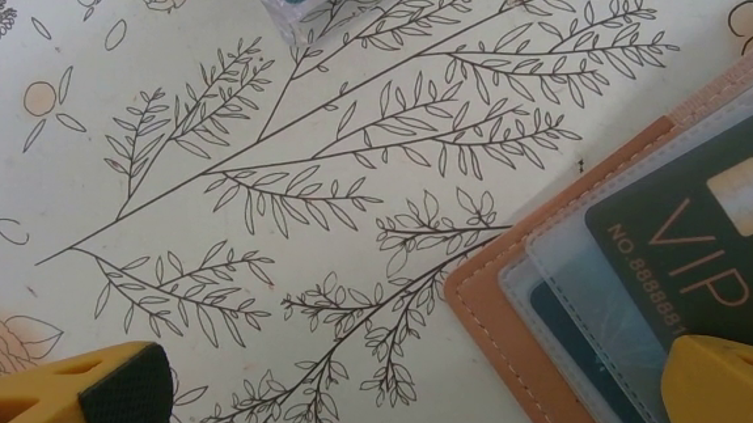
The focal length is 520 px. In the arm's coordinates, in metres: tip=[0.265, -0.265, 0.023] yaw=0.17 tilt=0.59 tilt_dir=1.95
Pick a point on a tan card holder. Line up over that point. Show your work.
Tan card holder: at (542, 356)
Going straight down, the gripper lands at: (427, 346)
Error right in the picture ≈ 0.023 m
Error up in the picture ≈ -0.001 m
Picture right, in the arm's axes = (cos(yaw), sin(yaw)) = (cos(0.17), sin(0.17)) = (0.986, 0.169)
Picture up, in the arm's axes = (-sin(yaw), cos(yaw)) = (-0.169, 0.986)
Move = error right · picture right + error up · picture up = 0.023 · (0.986, 0.169) + (-0.001) · (-0.169, 0.986) = (0.023, 0.003) m
Target = tip + move = (0.265, -0.265) + (0.023, 0.003) = (0.288, -0.262) m
Length of the move = √(0.023² + 0.003²) = 0.023 m
Already lined up (within 0.02 m)? 0.023 ≥ 0.02, so no
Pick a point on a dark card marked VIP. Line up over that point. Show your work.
Dark card marked VIP: at (726, 239)
Going straight down, the gripper lands at: (427, 346)
Error right in the picture ≈ 0.057 m
Error up in the picture ≈ 0.023 m
Picture right, in the arm's axes = (cos(yaw), sin(yaw)) = (cos(0.17), sin(0.17)) = (0.986, 0.169)
Picture up, in the arm's axes = (-sin(yaw), cos(yaw)) = (-0.169, 0.986)
Move = error right · picture right + error up · picture up = 0.057 · (0.986, 0.169) + 0.023 · (-0.169, 0.986) = (0.052, 0.032) m
Target = tip + move = (0.265, -0.265) + (0.052, 0.032) = (0.317, -0.233) m
Length of the move = √(0.052² + 0.032²) = 0.061 m
Already lined up (within 0.02 m)? 0.061 ≥ 0.02, so no
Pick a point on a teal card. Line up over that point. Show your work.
Teal card: at (584, 334)
Going straight down, the gripper lands at: (427, 346)
Error right in the picture ≈ 0.031 m
Error up in the picture ≈ 0.005 m
Picture right, in the arm's axes = (cos(yaw), sin(yaw)) = (cos(0.17), sin(0.17)) = (0.986, 0.169)
Picture up, in the arm's axes = (-sin(yaw), cos(yaw)) = (-0.169, 0.986)
Move = error right · picture right + error up · picture up = 0.031 · (0.986, 0.169) + 0.005 · (-0.169, 0.986) = (0.030, 0.010) m
Target = tip + move = (0.265, -0.265) + (0.030, 0.010) = (0.295, -0.255) m
Length of the move = √(0.030² + 0.010²) = 0.032 m
Already lined up (within 0.02 m)? 0.032 ≥ 0.02, so no
